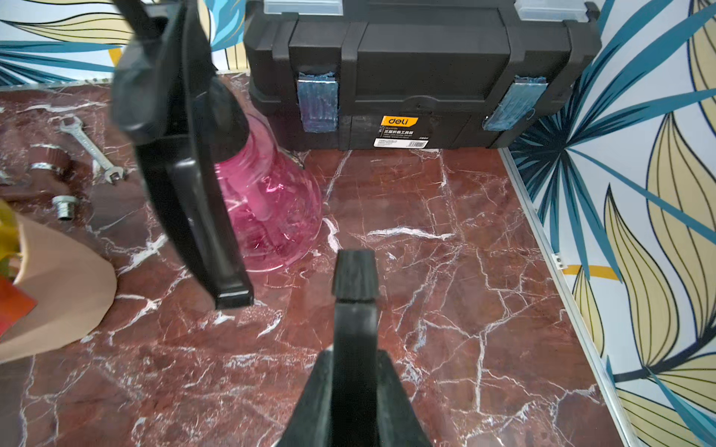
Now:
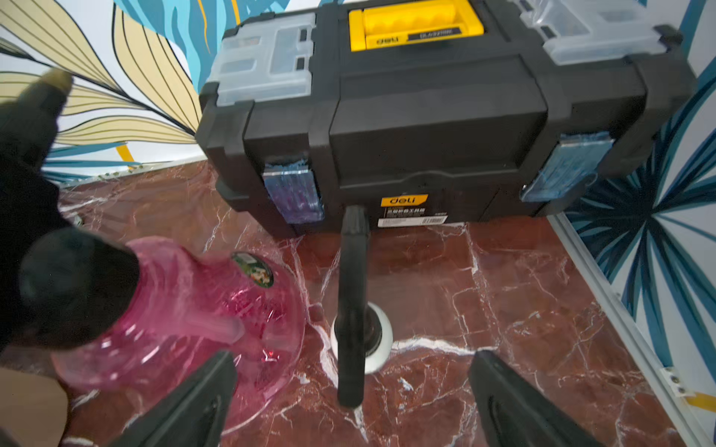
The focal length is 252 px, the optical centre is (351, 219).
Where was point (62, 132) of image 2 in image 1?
[49, 23]
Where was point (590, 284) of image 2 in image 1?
[519, 197]
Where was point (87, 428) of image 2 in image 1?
[136, 288]
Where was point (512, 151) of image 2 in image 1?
[483, 85]
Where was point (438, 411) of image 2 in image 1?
[412, 271]
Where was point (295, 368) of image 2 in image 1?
[309, 246]
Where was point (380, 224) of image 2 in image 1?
[376, 143]
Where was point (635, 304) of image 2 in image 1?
[545, 214]
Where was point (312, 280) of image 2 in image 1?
[320, 185]
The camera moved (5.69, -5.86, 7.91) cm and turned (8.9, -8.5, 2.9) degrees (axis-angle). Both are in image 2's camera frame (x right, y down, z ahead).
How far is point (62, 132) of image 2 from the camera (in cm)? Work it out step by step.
Match in image 1: (49, 23)
Lens distortion: small, but non-square pixels can throw off triangulation
Depth by eye ≈ 40.1 cm
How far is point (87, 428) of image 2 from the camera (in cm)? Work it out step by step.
Match in image 1: (136, 288)
Lens distortion: small, but non-square pixels can throw off triangulation
Depth by eye ≈ 26.6 cm
